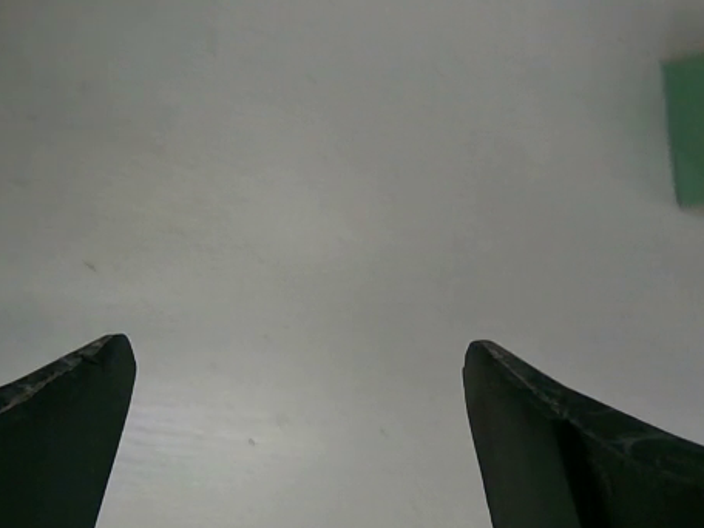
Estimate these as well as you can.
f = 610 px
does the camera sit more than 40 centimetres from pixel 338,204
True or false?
False
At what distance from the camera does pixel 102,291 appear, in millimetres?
279
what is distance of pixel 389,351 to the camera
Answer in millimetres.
355
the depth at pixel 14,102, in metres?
0.26
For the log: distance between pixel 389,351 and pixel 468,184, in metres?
0.11
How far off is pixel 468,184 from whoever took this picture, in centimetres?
38
